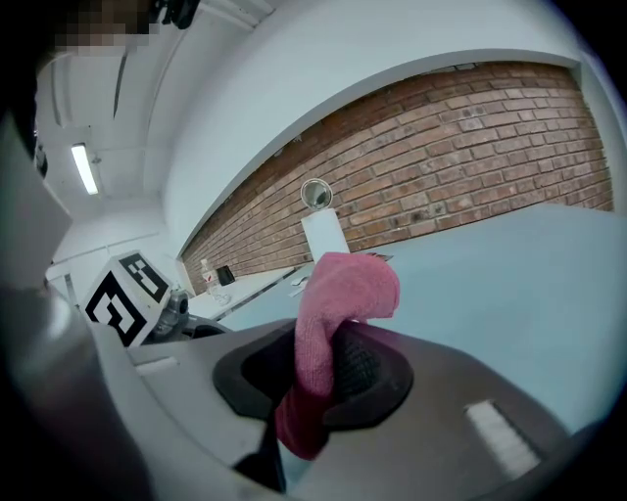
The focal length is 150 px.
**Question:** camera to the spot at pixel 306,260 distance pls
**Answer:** About 35.1 inches

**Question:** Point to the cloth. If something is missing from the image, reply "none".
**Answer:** 313,342

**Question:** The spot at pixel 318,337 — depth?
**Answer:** About 3.0 inches

